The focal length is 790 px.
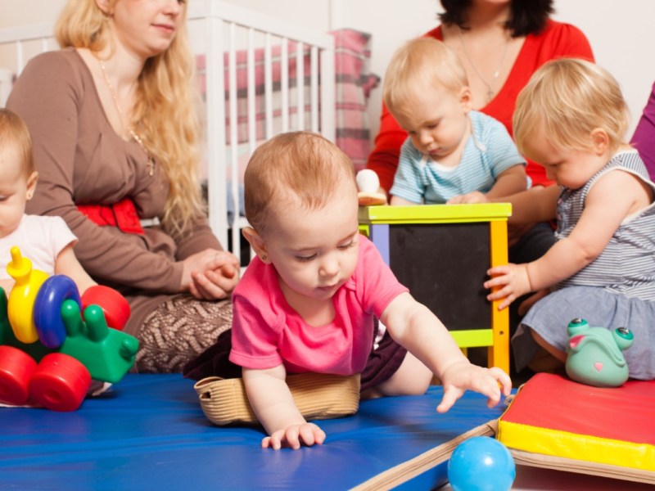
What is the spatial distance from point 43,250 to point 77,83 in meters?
0.43

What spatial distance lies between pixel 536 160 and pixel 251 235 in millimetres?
731

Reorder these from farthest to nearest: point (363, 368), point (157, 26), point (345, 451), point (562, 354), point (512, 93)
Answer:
point (512, 93)
point (157, 26)
point (562, 354)
point (363, 368)
point (345, 451)

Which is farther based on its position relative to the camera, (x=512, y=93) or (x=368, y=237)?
(x=512, y=93)

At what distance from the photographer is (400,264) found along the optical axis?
1.59m

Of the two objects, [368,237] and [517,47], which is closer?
[368,237]

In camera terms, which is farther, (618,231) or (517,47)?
(517,47)

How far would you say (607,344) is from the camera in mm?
1341

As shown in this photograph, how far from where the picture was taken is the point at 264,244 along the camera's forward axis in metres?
1.09

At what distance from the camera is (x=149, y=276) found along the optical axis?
1.72 metres

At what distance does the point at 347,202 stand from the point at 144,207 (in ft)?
3.18

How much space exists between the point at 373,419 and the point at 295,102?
1563 millimetres

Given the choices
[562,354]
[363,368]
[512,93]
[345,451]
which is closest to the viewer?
[345,451]

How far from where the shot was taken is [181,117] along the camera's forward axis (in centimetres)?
192

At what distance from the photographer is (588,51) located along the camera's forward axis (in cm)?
209

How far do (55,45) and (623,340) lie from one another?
7.14ft

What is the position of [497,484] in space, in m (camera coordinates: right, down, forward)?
(0.20, 0.28, 0.93)

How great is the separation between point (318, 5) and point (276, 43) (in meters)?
0.23

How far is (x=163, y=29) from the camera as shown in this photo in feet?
5.88

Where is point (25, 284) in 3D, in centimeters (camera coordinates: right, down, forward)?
(-49, 6, 129)

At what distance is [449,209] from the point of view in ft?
5.15

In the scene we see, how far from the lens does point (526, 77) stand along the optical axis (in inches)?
84.4

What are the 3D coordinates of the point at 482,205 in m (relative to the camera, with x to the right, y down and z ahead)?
(0.31, -0.08, 1.57)
